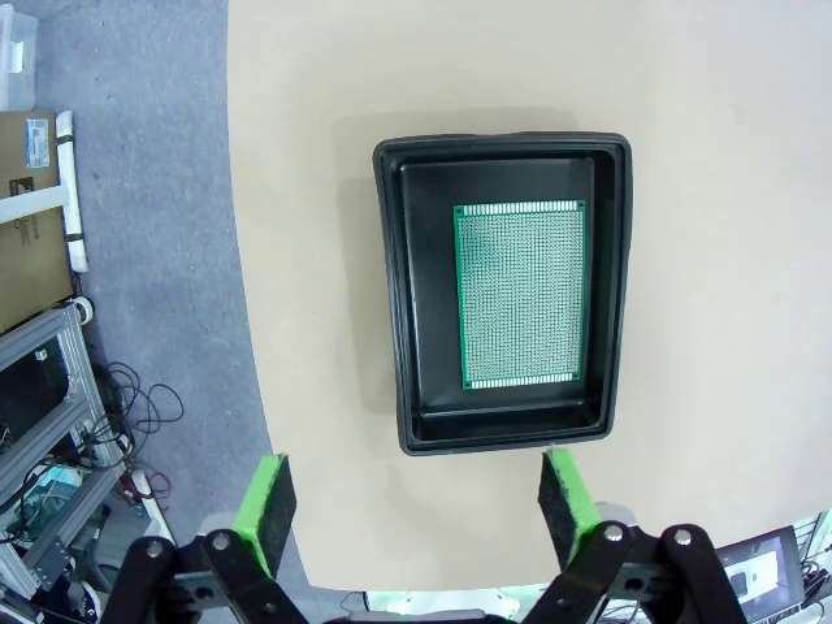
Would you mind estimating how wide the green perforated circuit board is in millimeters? about 80 millimetres
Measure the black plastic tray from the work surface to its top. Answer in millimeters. about 32 millimetres
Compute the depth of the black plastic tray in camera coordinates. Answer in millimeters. about 257 millimetres
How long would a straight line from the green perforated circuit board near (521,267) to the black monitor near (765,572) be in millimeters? about 715 millimetres
